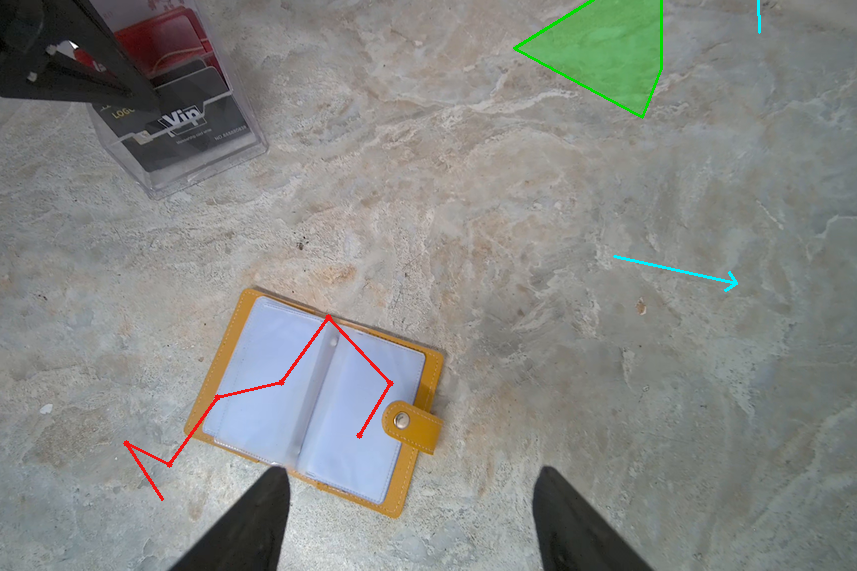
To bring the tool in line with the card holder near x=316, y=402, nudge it left.
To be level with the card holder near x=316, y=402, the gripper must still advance 0.115m.
